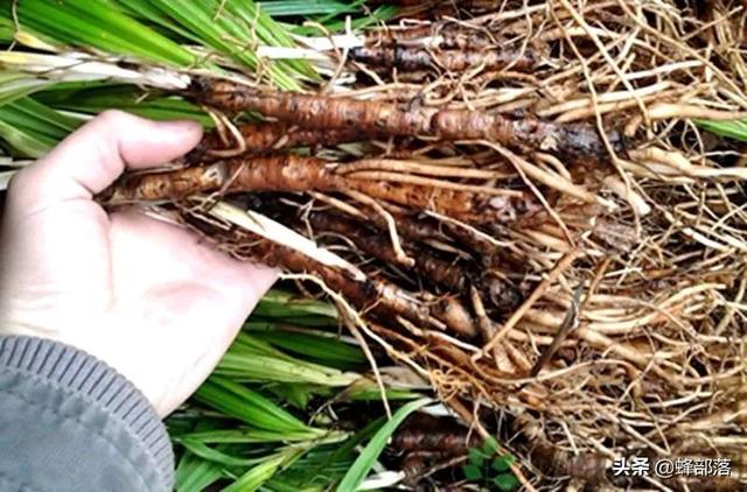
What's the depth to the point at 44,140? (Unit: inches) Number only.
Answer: 25.8
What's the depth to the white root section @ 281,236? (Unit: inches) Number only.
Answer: 25.9
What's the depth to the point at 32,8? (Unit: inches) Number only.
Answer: 24.6
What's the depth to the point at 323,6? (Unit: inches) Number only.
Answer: 27.0
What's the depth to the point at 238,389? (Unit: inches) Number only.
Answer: 28.2
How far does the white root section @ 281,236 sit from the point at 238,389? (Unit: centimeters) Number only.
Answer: 9.8
